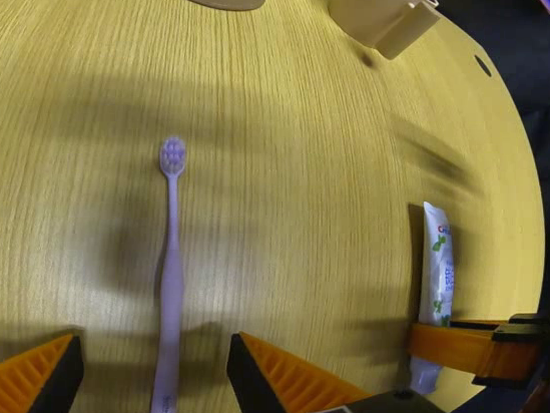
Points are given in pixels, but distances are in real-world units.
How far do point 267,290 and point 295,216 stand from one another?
0.147 feet

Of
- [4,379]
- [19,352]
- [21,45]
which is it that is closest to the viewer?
[4,379]

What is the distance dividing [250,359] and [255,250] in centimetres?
5.9

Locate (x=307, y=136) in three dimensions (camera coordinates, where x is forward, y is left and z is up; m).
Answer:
(0.182, -0.020, 0.045)

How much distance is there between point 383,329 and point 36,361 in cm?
18.7

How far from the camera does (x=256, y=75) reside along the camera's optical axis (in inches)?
7.01

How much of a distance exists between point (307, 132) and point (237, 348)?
135 mm

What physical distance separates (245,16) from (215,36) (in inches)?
1.62

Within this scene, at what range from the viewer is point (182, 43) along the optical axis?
0.16 m

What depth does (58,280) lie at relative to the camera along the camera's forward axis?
0.352ft

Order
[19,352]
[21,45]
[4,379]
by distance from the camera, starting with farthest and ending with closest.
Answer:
[21,45] → [19,352] → [4,379]

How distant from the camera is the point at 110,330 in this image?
0.372 ft

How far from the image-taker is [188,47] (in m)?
0.16

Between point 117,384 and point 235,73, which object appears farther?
point 235,73

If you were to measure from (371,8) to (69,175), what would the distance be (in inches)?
10.26

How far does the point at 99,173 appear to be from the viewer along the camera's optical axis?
4.92 inches

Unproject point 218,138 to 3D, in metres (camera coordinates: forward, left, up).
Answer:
(0.156, 0.027, 0.039)

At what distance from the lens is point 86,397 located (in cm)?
10.0

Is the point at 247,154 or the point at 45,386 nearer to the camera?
the point at 45,386

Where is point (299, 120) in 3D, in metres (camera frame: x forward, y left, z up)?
(0.182, -0.017, 0.056)

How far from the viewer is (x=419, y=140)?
238 millimetres

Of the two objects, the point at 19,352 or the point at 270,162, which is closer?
the point at 19,352

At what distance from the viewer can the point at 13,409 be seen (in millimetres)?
50
